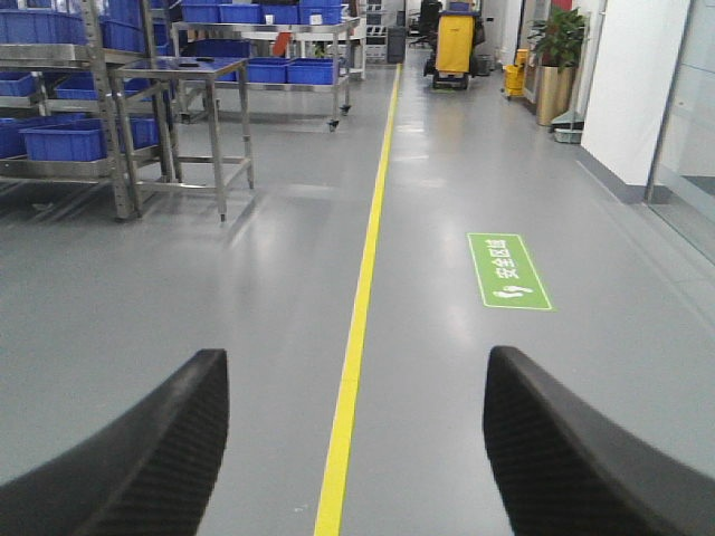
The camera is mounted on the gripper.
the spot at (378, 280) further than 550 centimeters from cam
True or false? false
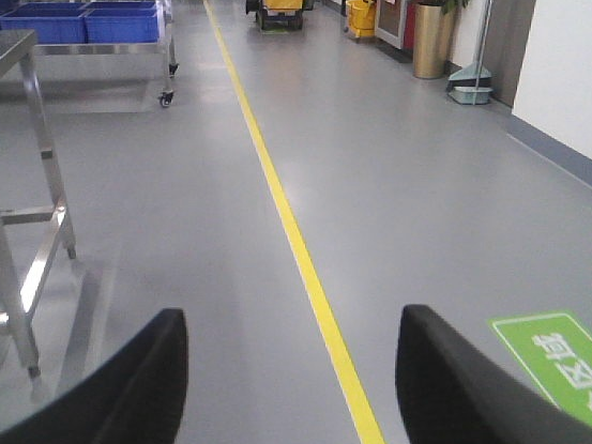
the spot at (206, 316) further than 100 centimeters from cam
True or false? true
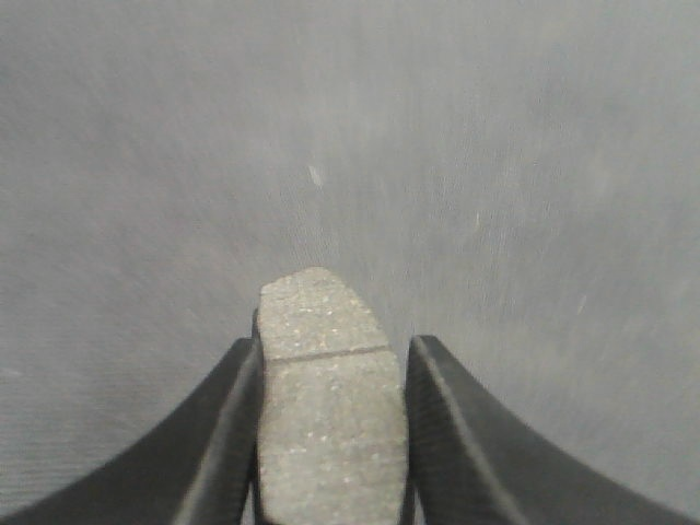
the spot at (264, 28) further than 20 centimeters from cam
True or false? true
